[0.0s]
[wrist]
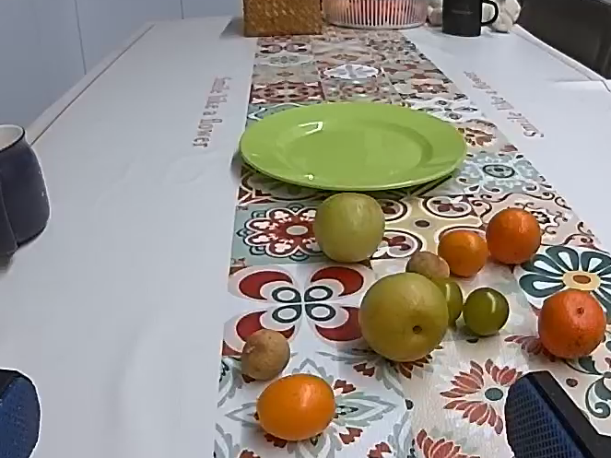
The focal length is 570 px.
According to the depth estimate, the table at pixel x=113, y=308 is 362 mm from the camera.
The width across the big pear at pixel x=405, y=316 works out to 49 mm.
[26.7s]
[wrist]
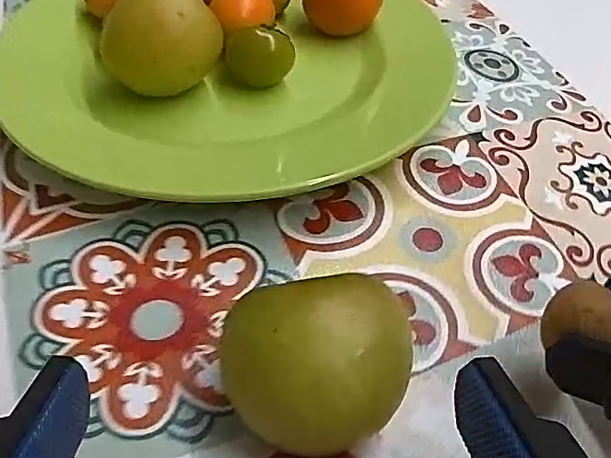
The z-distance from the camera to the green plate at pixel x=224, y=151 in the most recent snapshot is 207 mm.
